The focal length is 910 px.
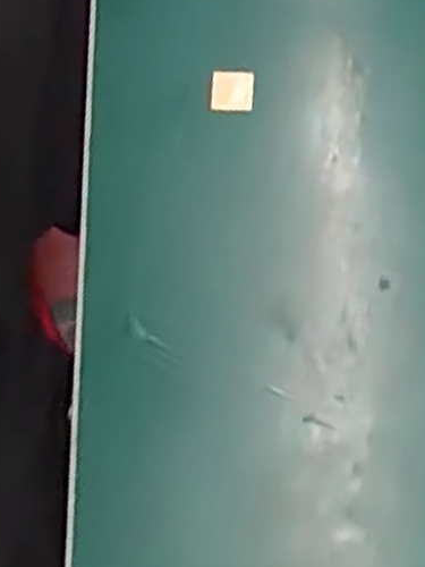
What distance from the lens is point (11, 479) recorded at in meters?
0.543

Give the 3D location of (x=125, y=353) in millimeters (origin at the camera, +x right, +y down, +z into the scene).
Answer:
(-31, 24, 337)

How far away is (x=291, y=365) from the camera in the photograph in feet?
1.092

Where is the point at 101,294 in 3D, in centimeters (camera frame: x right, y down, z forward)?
(-4.0, 0.3, 33.9)

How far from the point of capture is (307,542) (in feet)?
1.076

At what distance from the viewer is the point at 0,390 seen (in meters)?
0.547

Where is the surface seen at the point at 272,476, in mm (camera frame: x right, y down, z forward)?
(22, 67, 332)

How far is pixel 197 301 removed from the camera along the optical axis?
13.25 inches

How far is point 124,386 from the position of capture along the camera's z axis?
337mm

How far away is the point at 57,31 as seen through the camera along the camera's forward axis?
1.732ft

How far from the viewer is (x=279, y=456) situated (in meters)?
0.332

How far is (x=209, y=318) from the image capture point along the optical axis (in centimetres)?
33.6
